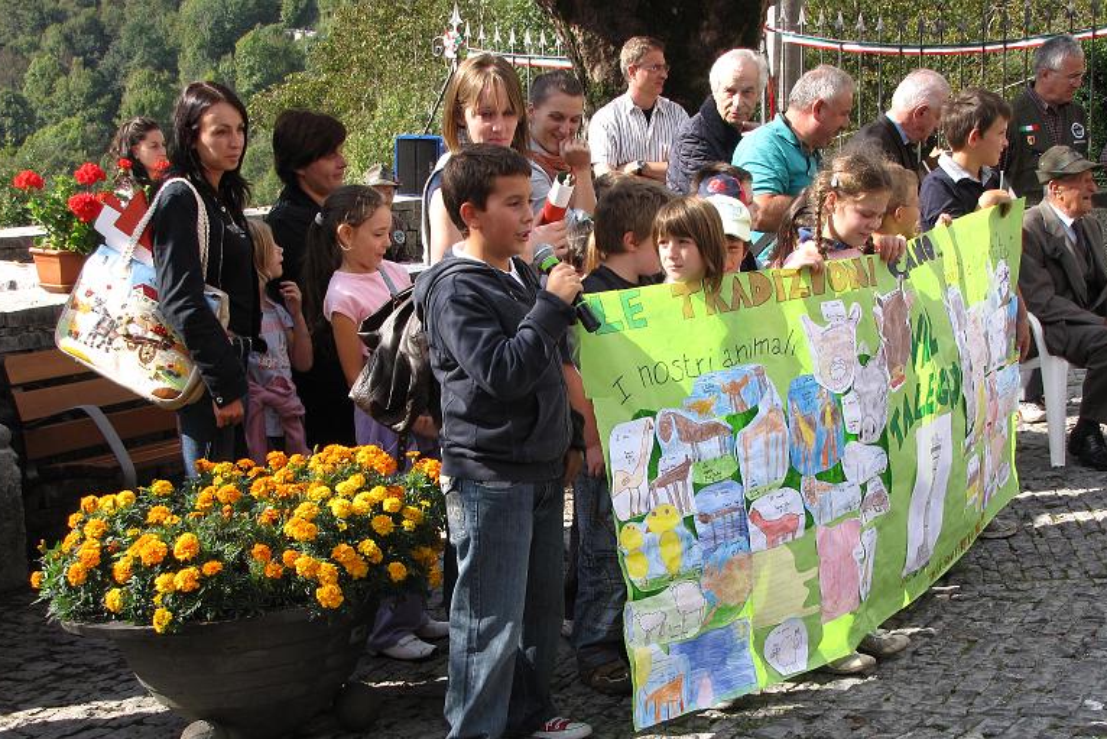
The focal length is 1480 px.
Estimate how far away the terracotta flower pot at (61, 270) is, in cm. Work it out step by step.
Opposite edges: (31, 256), (86, 256)
Actual size ≈ 30.5 cm
Apparent size = 86 - 31 = 55 px
Distance = focal length * actual size / apparent size = 1480 * 30.5 / 55 = 820.7 cm
